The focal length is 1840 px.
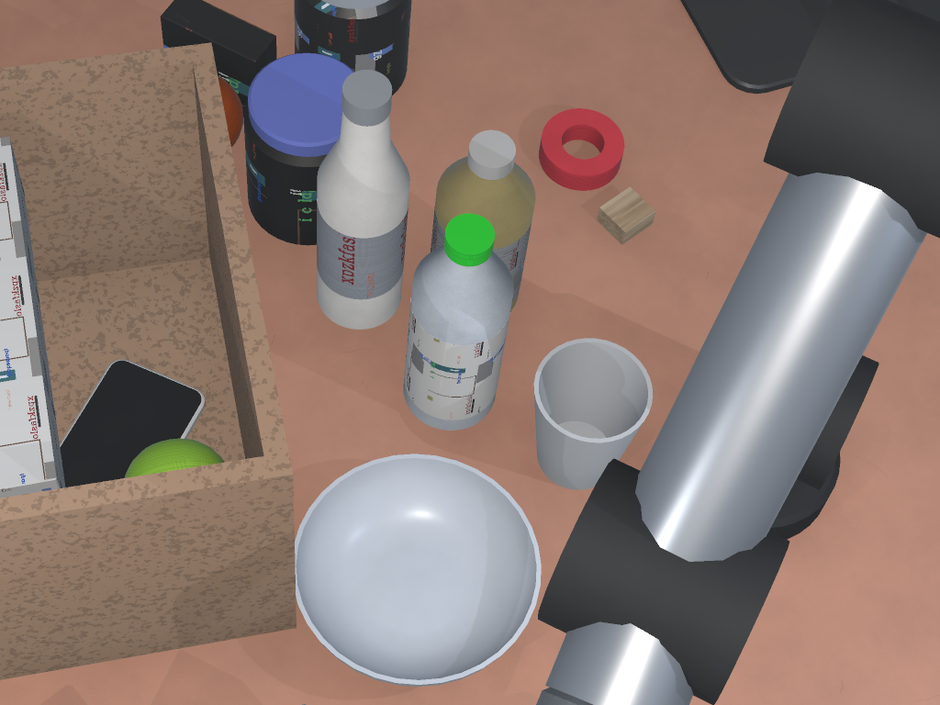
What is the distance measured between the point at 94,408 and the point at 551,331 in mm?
321

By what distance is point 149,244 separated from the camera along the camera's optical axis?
1276mm

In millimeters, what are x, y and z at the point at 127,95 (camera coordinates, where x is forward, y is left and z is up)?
(1132, 211, 159)

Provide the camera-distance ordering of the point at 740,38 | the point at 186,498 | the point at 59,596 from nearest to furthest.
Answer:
the point at 186,498, the point at 59,596, the point at 740,38

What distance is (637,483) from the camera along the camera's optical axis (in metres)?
0.90

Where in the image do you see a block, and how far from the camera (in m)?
[626, 216], 1.334 m

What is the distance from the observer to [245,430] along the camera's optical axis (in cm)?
116.0

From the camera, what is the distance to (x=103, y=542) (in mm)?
1006

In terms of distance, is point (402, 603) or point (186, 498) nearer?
point (186, 498)

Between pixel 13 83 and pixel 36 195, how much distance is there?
0.380 feet

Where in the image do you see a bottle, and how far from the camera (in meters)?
(362, 210), 1.166 meters

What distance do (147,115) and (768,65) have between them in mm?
516

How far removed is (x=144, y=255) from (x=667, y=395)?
37.8 centimetres

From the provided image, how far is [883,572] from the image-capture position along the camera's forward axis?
122.4cm

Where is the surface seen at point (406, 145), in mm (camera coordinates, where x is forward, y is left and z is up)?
(1372, 48, 155)

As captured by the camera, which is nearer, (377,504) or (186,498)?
(186,498)

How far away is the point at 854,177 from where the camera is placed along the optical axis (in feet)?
2.65

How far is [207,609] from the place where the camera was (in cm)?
111.6

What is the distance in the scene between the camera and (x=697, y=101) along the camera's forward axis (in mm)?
1414
